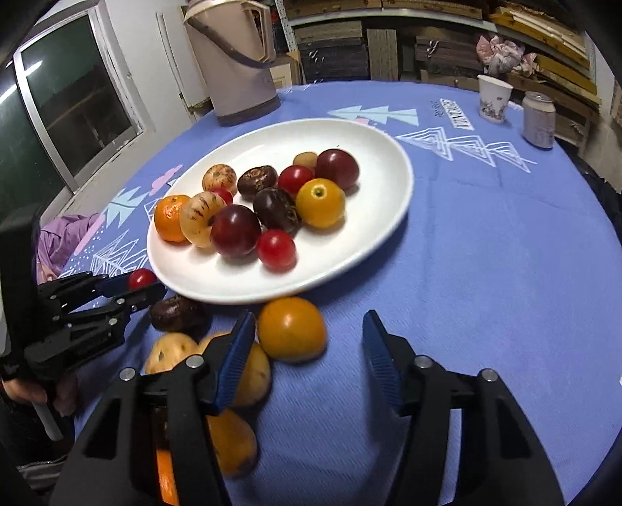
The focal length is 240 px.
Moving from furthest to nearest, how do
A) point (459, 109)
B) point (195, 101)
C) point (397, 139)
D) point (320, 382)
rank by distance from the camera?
point (195, 101)
point (459, 109)
point (397, 139)
point (320, 382)

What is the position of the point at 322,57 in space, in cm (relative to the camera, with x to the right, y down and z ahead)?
(8.7, -114.8, 102.7)

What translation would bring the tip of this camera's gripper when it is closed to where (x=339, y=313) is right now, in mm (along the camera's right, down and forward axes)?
(19, 0, 21)

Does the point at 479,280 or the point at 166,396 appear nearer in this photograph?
the point at 166,396

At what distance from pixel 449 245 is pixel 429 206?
0.149 ft

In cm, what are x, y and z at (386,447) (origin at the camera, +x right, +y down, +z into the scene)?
(4.2, 10.2, 9.2)

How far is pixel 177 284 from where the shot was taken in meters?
0.15

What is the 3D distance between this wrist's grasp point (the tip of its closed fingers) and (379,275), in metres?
0.06

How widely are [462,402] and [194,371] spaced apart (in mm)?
92

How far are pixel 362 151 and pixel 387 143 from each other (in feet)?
0.12

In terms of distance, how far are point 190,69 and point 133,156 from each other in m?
0.72

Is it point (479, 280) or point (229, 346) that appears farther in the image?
point (479, 280)

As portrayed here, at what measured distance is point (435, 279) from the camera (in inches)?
5.86

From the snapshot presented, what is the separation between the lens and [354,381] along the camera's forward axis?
4.76 inches

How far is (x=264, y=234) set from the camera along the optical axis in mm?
162

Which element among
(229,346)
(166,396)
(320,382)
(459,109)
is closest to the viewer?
(166,396)

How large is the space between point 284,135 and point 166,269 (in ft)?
0.73

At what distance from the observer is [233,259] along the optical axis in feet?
0.62

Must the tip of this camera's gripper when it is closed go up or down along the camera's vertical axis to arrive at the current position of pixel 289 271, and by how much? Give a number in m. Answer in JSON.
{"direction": "up", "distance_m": 0.026}

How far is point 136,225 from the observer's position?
28.5cm

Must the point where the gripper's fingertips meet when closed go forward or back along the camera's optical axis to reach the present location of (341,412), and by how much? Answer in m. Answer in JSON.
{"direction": "back", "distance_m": 0.018}

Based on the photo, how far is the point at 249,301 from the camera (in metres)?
0.13

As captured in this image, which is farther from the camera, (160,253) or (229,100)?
(229,100)

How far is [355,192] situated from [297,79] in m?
1.33

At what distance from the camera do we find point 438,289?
144mm

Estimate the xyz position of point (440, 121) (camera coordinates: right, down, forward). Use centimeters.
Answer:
(21.9, -22.1, 30.2)

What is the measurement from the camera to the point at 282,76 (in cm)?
108.8
